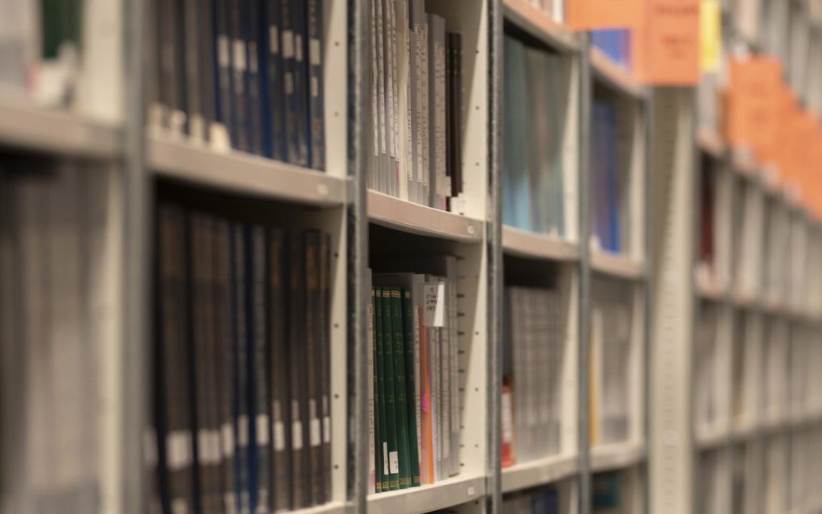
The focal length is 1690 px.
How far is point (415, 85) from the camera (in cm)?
223.1
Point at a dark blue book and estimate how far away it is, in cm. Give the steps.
Position in the image: (258, 371)
Endpoints: (255, 225), (260, 509)
Span in the image = sqrt((260 - 255)^2 + (509 - 225)^2) = 284 px
True span ≈ 30.1 cm
Distance = focal length * true span / span in the image = 1690 * 30.1 / 284 = 179.1 cm
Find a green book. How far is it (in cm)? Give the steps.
Position in the image: (377, 392)
Endpoints: (372, 287), (379, 491)
Span in the image = sqrt((379 - 372)^2 + (491 - 287)^2) = 204 px
True span ≈ 25.6 cm
Distance = focal length * true span / span in the image = 1690 * 25.6 / 204 = 212.1 cm
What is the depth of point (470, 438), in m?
2.333
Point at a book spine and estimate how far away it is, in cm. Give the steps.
Position in the image: (299, 380)
Endpoints: (297, 234), (299, 506)
Span in the image = sqrt((299 - 297)^2 + (506 - 234)^2) = 272 px
True span ≈ 29.9 cm
Distance = focal length * true span / span in the image = 1690 * 29.9 / 272 = 185.8 cm
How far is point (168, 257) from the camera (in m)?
1.653
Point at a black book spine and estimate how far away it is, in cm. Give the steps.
Position in the image: (226, 360)
Endpoints: (221, 220), (228, 513)
Span in the image = sqrt((228 - 221)^2 + (513 - 220)^2) = 293 px
True span ≈ 30.2 cm
Distance = focal length * true span / span in the image = 1690 * 30.2 / 293 = 174.2 cm
